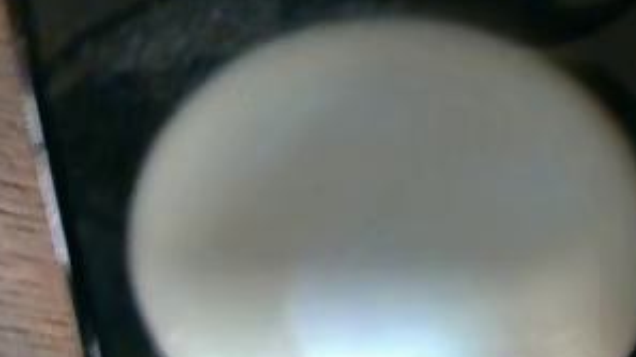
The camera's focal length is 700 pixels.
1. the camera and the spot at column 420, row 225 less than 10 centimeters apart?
yes
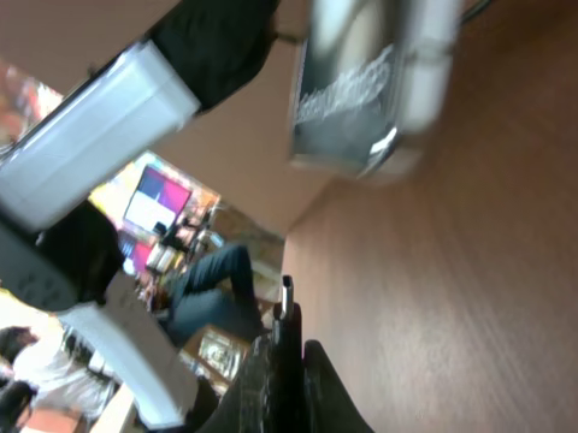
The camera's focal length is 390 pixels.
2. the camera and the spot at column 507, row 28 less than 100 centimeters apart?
yes
